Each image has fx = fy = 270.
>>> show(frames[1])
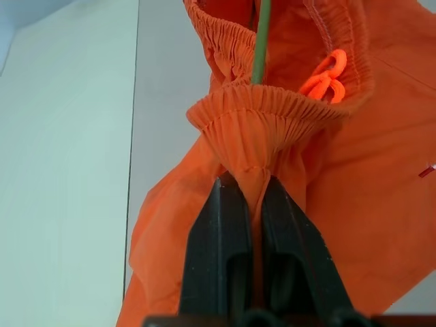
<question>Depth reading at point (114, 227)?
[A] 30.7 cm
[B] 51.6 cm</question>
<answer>A</answer>
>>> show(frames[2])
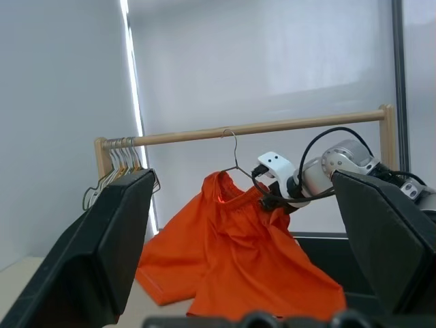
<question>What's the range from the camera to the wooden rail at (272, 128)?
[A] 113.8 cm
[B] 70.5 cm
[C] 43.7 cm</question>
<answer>B</answer>
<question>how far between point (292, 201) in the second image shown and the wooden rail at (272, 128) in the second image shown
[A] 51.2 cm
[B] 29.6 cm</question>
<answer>B</answer>
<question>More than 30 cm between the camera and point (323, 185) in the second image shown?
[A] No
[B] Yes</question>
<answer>B</answer>
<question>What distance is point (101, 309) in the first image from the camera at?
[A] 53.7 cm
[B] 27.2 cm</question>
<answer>B</answer>
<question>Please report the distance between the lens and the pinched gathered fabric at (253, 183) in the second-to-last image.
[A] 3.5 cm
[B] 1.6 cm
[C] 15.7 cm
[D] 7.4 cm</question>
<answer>D</answer>
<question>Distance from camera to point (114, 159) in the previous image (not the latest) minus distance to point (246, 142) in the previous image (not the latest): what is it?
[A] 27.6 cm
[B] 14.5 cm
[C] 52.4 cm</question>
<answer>A</answer>
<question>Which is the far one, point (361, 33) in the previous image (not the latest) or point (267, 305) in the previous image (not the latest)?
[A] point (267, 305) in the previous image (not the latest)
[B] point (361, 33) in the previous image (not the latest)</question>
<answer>B</answer>
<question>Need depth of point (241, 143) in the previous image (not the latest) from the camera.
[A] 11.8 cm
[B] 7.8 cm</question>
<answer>B</answer>
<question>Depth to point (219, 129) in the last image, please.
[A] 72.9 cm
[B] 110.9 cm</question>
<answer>A</answer>
